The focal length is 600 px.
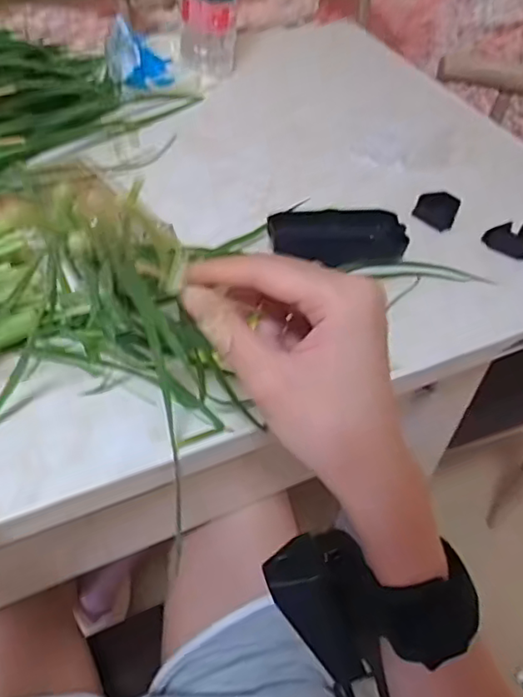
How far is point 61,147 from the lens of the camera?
57.5cm

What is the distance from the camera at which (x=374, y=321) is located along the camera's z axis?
0.799 ft

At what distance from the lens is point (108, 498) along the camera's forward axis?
1.140 ft

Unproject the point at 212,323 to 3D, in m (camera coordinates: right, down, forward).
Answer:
(-0.021, -0.011, 0.256)

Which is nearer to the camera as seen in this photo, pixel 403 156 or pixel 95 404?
pixel 95 404

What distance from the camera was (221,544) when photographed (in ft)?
1.818

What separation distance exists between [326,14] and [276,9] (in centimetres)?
12.2

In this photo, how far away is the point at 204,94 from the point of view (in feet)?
2.290

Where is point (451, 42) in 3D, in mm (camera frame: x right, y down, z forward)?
(495, -798, 1535)

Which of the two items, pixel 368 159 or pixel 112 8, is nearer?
pixel 368 159

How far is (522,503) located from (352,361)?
1.240 m

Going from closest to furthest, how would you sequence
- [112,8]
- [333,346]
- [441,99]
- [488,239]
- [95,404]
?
[333,346], [95,404], [488,239], [441,99], [112,8]

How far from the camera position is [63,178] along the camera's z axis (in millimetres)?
544

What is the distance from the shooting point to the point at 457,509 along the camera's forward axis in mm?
1322

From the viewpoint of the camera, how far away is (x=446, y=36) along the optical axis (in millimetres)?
1531

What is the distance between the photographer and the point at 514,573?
1309 millimetres

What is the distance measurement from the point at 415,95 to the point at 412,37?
106.3 cm

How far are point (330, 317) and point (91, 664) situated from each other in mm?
440

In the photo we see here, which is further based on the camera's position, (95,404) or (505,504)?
(505,504)

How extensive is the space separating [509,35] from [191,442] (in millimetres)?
1351

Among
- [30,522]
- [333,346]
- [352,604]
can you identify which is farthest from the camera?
[30,522]

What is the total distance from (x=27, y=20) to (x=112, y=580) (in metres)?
1.079

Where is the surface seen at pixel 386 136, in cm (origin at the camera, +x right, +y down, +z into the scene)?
(13.9, -23.6, 65.8)
